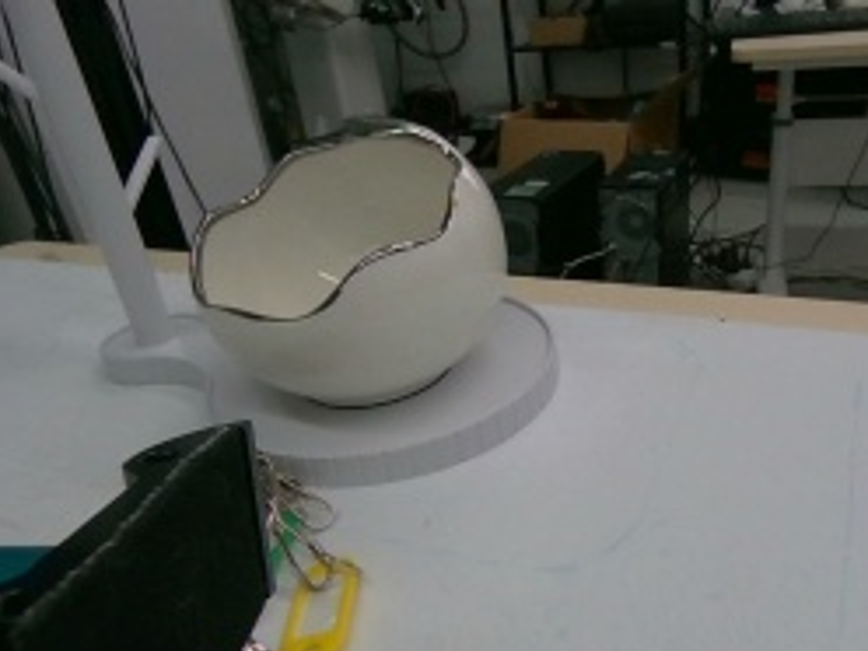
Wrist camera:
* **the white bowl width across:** 121 millimetres
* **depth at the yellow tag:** 236 millimetres
